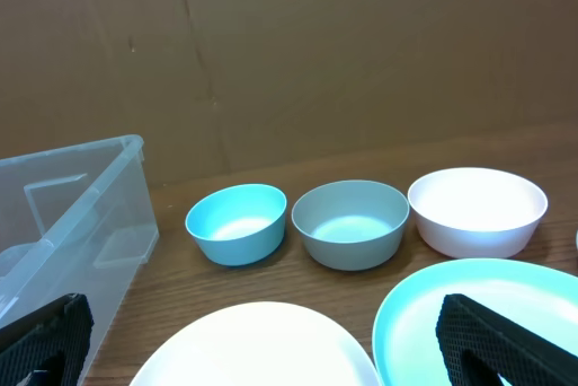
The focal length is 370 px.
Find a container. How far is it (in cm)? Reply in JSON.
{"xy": [350, 212], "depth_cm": 43.7}
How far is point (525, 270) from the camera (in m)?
0.30
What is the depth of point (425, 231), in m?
0.36
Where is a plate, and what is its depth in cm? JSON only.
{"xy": [549, 300], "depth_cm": 28.2}
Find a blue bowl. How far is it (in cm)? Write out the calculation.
Location: (236, 218)
Edges: (190, 233), (284, 218)
Size in the image = √((284 − 190)² + (233 − 218)²) = 95 px
Physical size ≈ 11.4 cm
Depth = focal length × physical size ÷ size in the image = 370 × 11.4 ÷ 95 = 44.4 cm
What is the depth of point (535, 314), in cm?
27.9
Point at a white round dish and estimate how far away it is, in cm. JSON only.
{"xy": [264, 342], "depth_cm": 29.9}
